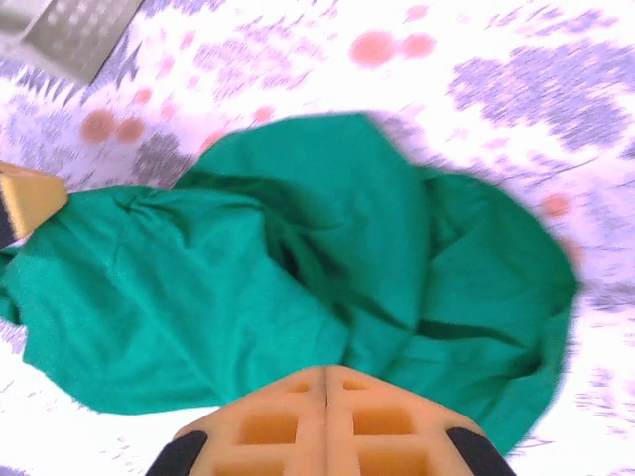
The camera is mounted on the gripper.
The distance from the camera to the surface at (541, 387) is two hundred forty-seven millimetres.
The scene depth at the blurred green cloth @ (327, 238) is two hundred ninety-nine millimetres.
The distance between the lens and the surface at (51, 90) is four hundred twenty-nine millimetres.
The distance separating the surface at (350, 391) and the surface at (541, 387) is roughly two hundred twenty-eight millimetres.
The camera's distance to the surface at (174, 176) comes out to three hundred sixty-eight millimetres.
The range from the camera to the surface at (330, 434) is sixty-two millimetres.
